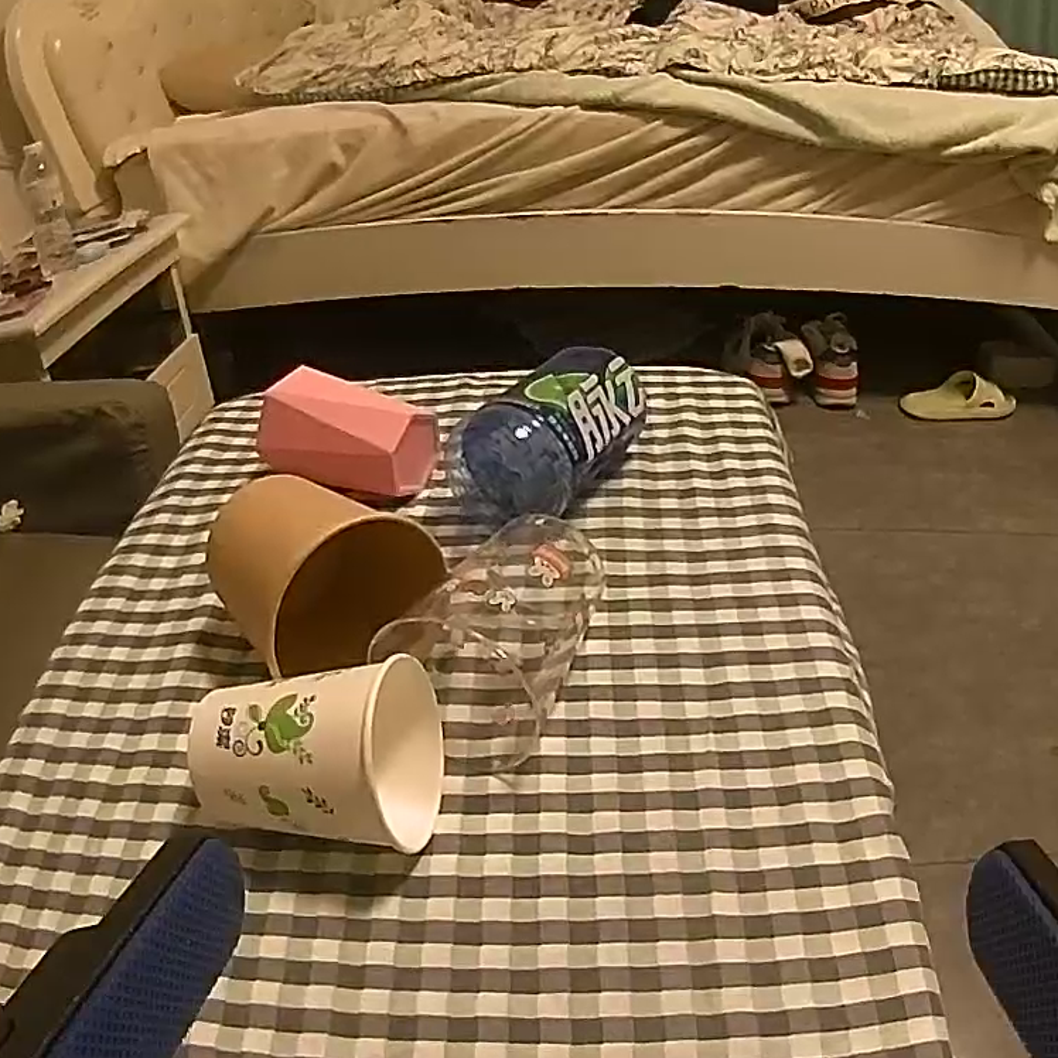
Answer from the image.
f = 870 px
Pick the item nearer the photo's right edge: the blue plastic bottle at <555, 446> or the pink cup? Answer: the blue plastic bottle
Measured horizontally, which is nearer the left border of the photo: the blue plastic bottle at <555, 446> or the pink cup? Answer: the pink cup
